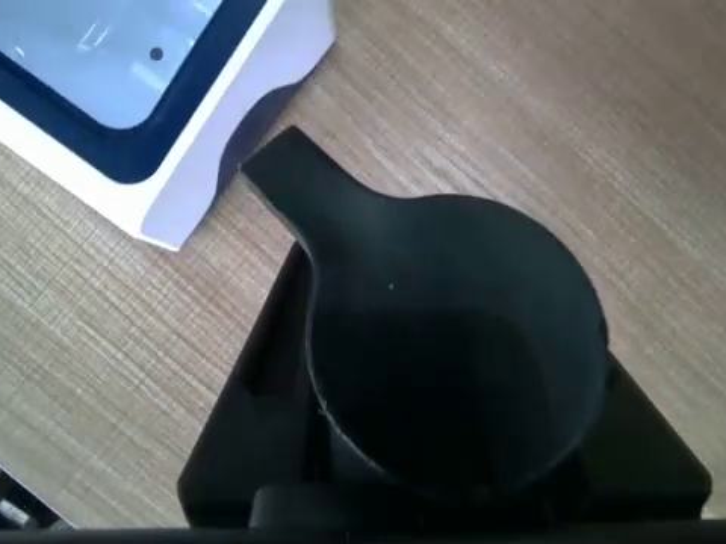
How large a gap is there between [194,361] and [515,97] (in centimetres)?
16.9

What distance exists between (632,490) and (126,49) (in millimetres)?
155

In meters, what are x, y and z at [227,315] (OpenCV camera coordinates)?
(-0.054, 0.017, 0.198)

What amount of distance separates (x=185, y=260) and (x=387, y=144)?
0.308ft

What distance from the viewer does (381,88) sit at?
199mm

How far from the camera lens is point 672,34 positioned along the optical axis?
204mm

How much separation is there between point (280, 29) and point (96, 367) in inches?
5.80

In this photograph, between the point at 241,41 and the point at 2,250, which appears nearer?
the point at 241,41

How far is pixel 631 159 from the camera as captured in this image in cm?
20.4

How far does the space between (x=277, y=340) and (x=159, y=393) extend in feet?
0.434

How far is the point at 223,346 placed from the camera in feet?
0.650

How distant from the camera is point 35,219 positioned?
0.637ft

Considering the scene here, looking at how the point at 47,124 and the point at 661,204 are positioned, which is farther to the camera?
the point at 661,204

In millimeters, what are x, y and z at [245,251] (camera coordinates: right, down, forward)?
(-47, -8, 198)

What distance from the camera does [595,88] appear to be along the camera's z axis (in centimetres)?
20.3

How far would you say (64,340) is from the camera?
0.196 m

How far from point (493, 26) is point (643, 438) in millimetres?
179

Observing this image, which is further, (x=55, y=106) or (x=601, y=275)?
(x=601, y=275)

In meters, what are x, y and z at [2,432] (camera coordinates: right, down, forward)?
(-0.144, 0.064, 0.195)

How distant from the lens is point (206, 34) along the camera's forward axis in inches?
5.30

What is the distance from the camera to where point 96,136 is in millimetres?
139
